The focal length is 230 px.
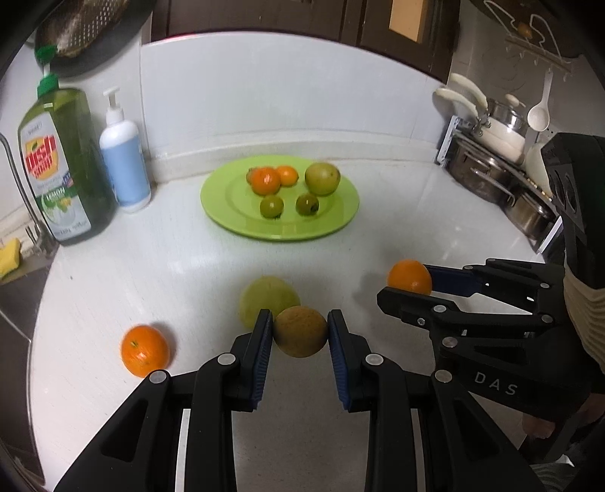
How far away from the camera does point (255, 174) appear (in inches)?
11.81

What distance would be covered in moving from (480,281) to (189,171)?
1.376 ft

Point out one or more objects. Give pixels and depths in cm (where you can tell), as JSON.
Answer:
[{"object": "loose orange", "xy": [145, 351], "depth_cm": 12.7}, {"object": "white-and-blue pump bottle", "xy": [125, 166], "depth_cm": 22.4}, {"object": "rack", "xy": [448, 140], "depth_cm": 49.4}, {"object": "small brownish round fruit", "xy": [301, 331], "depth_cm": 10.4}, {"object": "green plate", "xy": [333, 223], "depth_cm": 27.1}, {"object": "green dish-soap bottle", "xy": [64, 166]}]

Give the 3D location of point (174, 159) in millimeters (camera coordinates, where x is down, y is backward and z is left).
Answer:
(-162, -322, 209)

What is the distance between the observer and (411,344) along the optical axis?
0.19m

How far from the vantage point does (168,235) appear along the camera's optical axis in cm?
25.2

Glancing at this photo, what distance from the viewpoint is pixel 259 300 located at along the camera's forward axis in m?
0.16

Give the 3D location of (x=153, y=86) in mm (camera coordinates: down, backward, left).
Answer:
(-258, -226, 222)

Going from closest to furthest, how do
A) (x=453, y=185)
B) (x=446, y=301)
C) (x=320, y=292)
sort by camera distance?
(x=446, y=301) < (x=320, y=292) < (x=453, y=185)

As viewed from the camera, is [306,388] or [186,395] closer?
[186,395]

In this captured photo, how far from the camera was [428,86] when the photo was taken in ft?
1.28

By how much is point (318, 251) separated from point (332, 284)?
0.05 m

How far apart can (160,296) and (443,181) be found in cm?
62.3

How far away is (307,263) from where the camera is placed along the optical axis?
0.804 feet

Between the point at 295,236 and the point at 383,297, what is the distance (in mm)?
130

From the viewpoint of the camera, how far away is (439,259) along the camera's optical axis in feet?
0.90

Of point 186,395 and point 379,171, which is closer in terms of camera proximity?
point 186,395

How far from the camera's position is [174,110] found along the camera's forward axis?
0.27 metres
